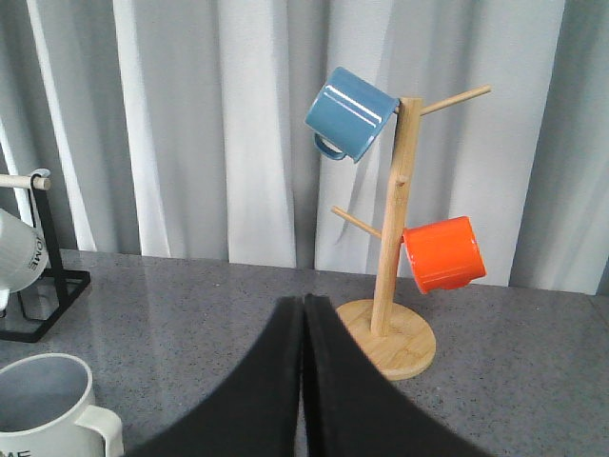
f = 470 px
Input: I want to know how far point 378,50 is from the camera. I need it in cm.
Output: 55.3 centimeters.
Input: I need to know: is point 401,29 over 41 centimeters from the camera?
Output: Yes.
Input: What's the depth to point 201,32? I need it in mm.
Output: Its depth is about 600 millimeters.
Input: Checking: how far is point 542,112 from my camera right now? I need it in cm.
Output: Point 542,112 sits about 54.7 centimeters away.
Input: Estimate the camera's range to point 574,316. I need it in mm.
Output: 620 millimeters, roughly.
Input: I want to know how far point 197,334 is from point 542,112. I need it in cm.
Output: They're about 48.1 centimeters apart.
